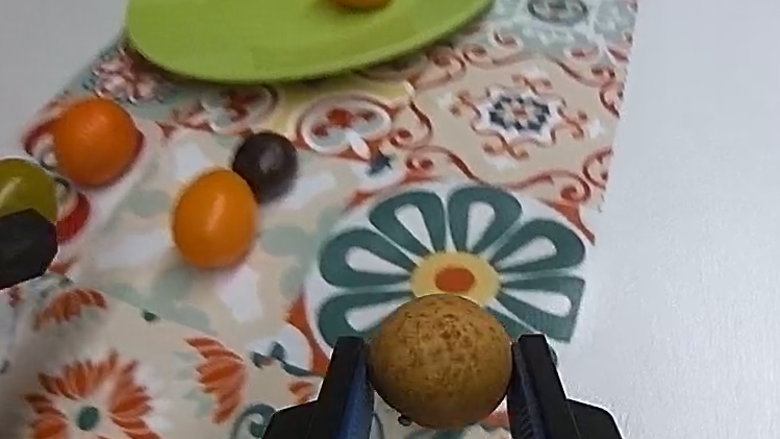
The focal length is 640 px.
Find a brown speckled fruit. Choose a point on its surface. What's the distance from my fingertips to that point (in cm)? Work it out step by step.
Where the fingertips would meet: pixel (445, 357), depth ≈ 12.9 cm
Brown speckled fruit: pixel (438, 354), depth ≈ 10.3 cm
Ahead = object depth − fingertip depth = 10.3 − 12.9 = -2.6 cm
Right of the fingertips ≈ -0.1 cm
Down from the fingertips ≈ -0.8 cm
Straight-line distance = √(ahead² + right² + down²) = √((-2.6)² + (-0.1)² + (-0.8)²) = 2.7 cm
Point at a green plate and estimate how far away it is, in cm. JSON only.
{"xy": [212, 15], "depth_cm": 33.6}
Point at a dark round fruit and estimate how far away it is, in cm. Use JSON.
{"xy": [265, 155], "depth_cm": 23.3}
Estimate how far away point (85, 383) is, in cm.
18.8
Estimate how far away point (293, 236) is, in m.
0.230
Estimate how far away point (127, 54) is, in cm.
32.6
